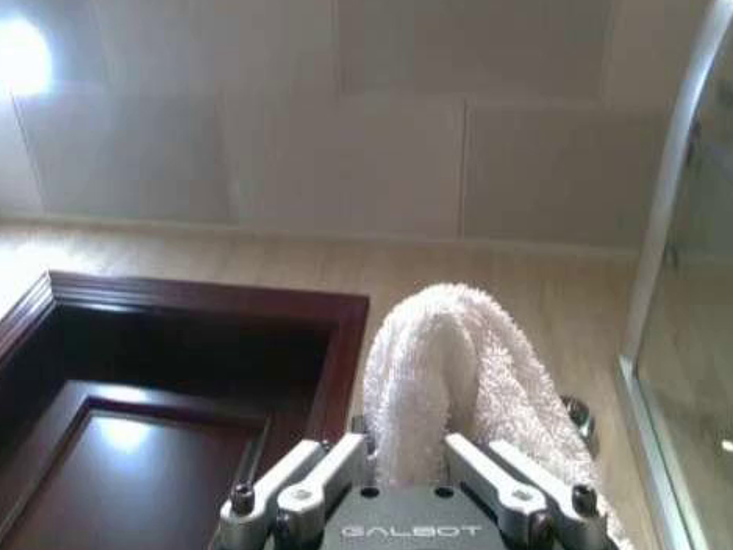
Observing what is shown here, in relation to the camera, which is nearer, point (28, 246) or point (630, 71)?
point (630, 71)

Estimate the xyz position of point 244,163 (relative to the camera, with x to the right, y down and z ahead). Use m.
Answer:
(-0.328, -0.227, 1.356)

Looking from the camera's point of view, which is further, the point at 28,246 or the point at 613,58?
the point at 28,246

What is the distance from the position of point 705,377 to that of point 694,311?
0.078 meters

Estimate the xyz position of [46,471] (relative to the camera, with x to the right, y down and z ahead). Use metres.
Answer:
(-0.668, 0.306, 1.054)

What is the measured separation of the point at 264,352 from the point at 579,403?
67.4 centimetres

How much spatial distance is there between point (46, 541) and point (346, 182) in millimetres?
869

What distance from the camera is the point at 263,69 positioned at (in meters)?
1.243

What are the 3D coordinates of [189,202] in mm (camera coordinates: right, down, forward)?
(-504, -157, 1438)

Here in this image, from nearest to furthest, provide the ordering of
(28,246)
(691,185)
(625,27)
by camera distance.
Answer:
(691,185) → (625,27) → (28,246)

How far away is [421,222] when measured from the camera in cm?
133.5

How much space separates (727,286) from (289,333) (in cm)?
82.1

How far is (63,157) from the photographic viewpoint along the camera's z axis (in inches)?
56.83

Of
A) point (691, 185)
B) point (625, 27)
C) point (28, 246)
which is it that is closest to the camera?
point (691, 185)

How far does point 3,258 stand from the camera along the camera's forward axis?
1.423 m

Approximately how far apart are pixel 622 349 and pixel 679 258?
0.213 metres

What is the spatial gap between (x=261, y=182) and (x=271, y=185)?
0.026 meters

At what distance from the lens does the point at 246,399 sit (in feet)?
3.821

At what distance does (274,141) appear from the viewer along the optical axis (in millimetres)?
1316

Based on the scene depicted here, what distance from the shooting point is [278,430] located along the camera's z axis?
3.610 ft

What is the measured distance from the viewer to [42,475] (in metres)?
1.047

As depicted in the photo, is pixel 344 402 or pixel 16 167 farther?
pixel 16 167

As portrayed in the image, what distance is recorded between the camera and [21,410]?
3.746ft
